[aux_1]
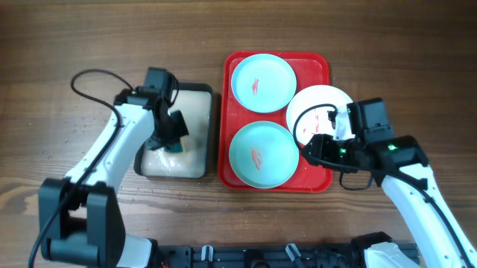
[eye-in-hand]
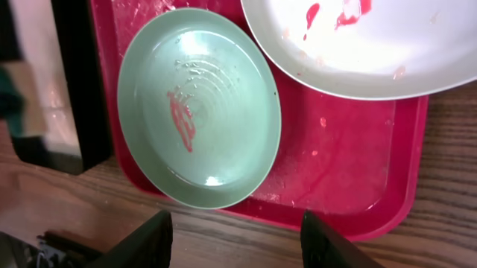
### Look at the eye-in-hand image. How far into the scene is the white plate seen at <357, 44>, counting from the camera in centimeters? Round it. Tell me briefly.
16 cm, roughly.

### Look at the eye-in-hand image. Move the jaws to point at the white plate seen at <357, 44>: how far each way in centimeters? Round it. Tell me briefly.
8 cm right and 6 cm up.

